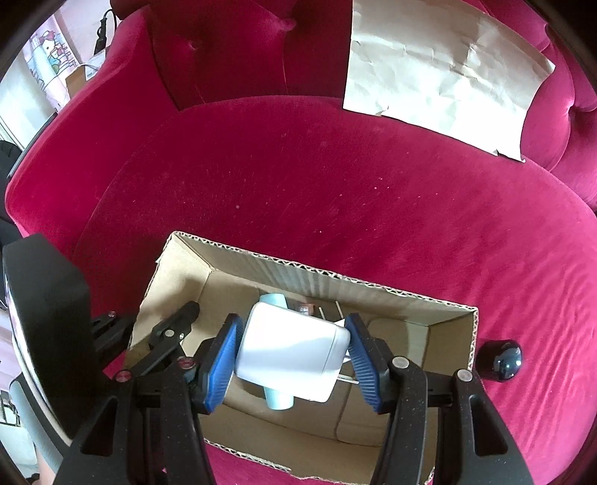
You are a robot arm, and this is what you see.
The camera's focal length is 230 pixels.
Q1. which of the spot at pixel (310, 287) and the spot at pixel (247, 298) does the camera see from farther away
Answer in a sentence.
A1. The more distant is the spot at pixel (247, 298).

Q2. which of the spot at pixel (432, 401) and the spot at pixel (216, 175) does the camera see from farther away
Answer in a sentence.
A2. The more distant is the spot at pixel (216, 175).

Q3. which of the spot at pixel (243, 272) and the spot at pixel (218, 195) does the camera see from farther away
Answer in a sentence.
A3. The more distant is the spot at pixel (218, 195).

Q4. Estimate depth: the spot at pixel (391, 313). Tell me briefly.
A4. Roughly 153 mm from the viewpoint.

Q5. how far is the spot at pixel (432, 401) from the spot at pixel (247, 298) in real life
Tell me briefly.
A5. 155 mm

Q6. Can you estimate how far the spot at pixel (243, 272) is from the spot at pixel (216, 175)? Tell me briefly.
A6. Straight line: 142 mm.

